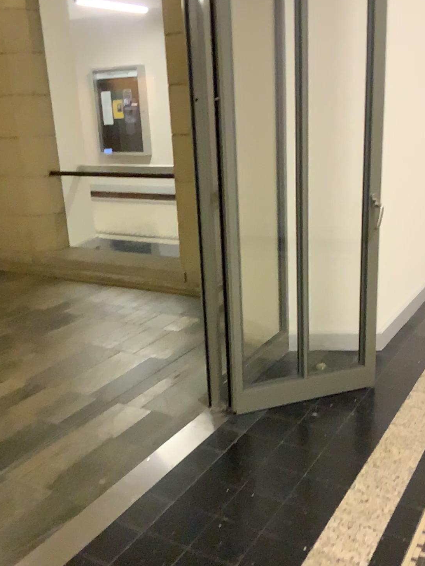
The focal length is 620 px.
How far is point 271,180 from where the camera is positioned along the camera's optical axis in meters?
3.65

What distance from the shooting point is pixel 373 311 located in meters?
3.29

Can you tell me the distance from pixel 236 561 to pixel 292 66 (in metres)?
2.47

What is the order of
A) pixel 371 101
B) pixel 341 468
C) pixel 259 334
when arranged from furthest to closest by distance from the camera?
1. pixel 259 334
2. pixel 371 101
3. pixel 341 468

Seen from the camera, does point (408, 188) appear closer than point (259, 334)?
No

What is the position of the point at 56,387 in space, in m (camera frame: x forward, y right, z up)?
(3.67, -0.92, -0.62)

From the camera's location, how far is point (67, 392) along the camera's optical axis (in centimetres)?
359

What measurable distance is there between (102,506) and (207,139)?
5.44ft

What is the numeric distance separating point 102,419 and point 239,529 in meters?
1.16

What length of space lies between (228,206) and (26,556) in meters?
1.66

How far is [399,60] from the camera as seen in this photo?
3983 millimetres

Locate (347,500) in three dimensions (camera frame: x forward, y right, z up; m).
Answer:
(2.46, 0.54, -0.88)

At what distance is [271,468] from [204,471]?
0.97 ft

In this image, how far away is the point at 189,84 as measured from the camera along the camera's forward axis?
280cm

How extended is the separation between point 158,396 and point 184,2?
2.03m

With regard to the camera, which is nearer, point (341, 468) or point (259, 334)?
point (341, 468)

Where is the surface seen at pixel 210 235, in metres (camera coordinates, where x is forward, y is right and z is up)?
(2.92, -0.01, 0.22)

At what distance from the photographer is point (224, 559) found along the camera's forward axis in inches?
86.1

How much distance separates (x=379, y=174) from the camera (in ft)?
10.0

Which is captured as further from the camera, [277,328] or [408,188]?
[408,188]

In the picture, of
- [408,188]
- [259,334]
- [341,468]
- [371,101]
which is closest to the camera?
[341,468]

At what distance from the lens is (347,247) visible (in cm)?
376

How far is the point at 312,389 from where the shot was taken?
3270 millimetres
